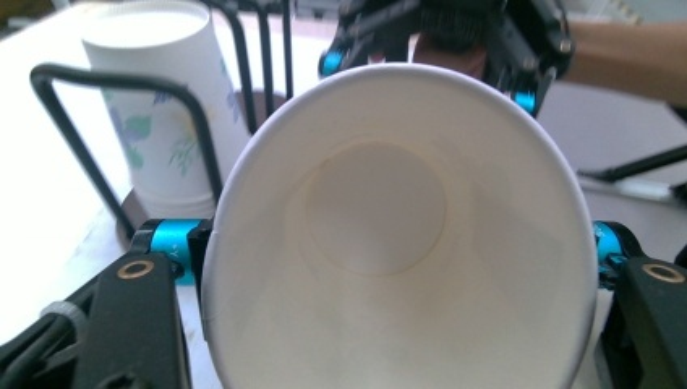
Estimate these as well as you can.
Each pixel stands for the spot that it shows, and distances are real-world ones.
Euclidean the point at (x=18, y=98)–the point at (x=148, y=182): 28 cm
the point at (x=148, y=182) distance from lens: 18 cm
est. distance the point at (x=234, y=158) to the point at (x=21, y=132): 25 cm
